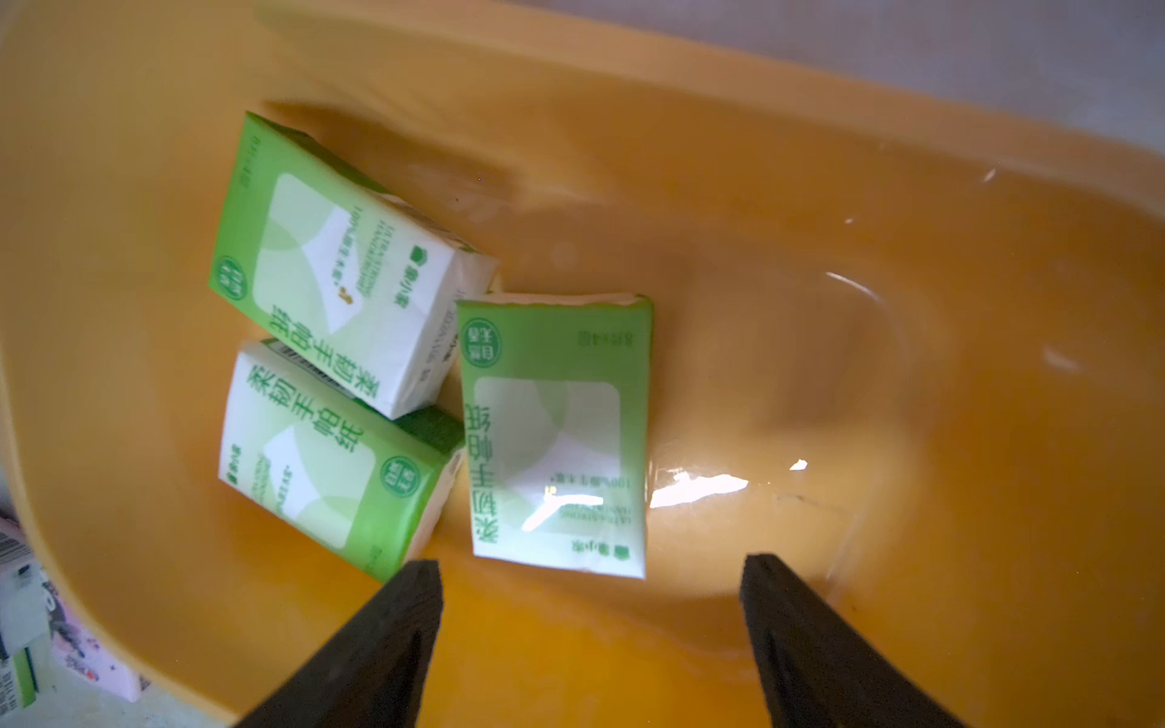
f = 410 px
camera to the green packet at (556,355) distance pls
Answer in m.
About 0.107 m from the camera.
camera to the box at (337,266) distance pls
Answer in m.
About 0.115 m from the camera.
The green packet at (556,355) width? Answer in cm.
Close to 5.0 cm.
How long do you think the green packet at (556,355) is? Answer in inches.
Best guess, 2.9 in.
